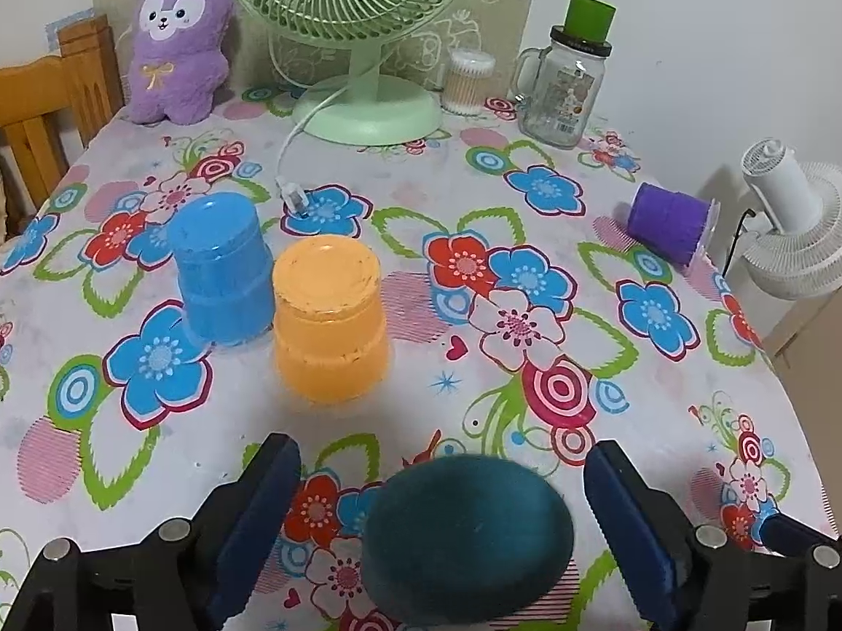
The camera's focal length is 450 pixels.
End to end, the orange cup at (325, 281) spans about 91 millimeters.
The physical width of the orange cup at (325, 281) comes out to 56 millimeters.
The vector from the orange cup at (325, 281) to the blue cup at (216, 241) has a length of 67 millimeters.
